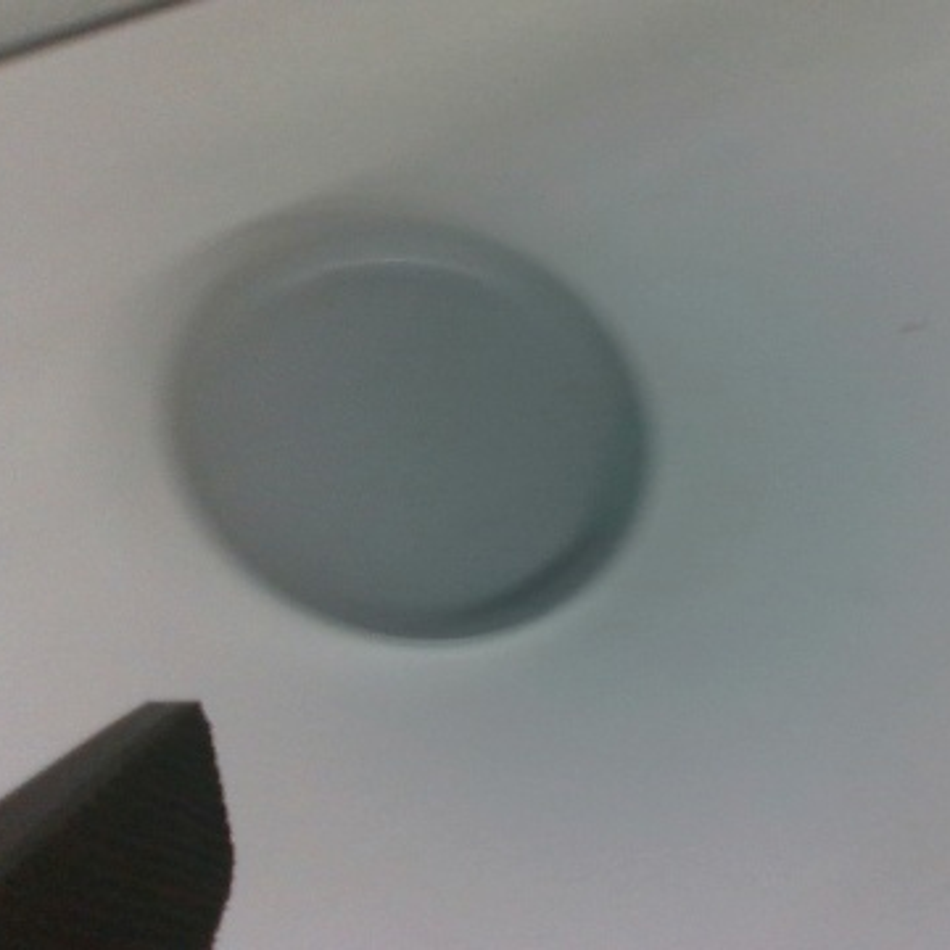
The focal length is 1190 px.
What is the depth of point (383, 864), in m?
0.41
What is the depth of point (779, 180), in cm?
59.9
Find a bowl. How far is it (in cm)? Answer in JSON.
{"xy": [407, 431], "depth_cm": 48.5}
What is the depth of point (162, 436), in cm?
45.9
